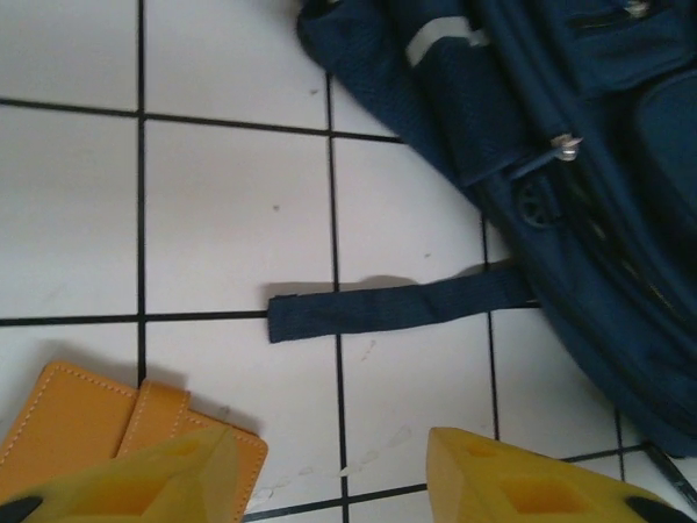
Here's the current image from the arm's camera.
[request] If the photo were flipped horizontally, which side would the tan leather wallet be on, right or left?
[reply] right
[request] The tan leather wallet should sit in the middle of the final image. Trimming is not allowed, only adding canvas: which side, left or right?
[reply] left
